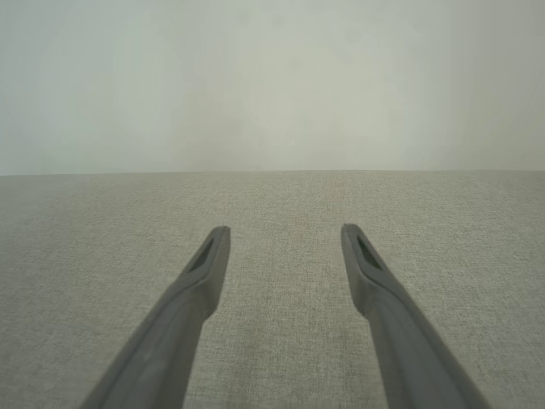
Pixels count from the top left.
**Range to the surface at [196, 292]?**
83 mm

**Range to the surface at [244, 246]?**
220 mm

**Range to the surface at [122, 26]?**
482 mm

**Range to the surface at [204, 26]?**
460 mm

**Range to the surface at [322, 321]?**
155 mm

**Range to the surface at [403, 113]?**
459 mm

**From where this photo was taken, how far away is the surface at [221, 155]?**
555 mm

